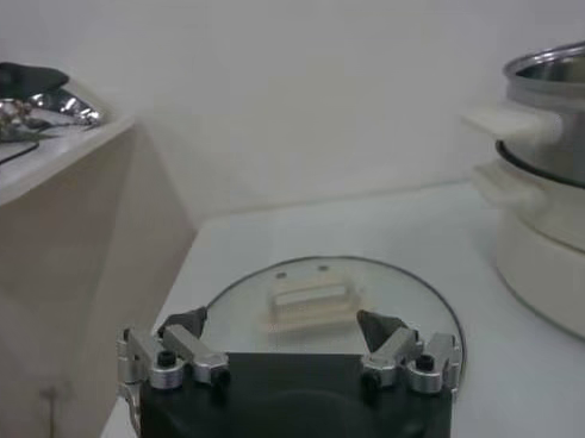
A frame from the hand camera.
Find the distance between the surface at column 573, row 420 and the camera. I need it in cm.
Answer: 29.5 centimeters
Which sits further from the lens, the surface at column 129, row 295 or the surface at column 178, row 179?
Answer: the surface at column 129, row 295
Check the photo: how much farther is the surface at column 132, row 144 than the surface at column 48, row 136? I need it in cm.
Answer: 12.3 centimeters
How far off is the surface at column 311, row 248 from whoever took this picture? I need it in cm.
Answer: 55.7 centimeters
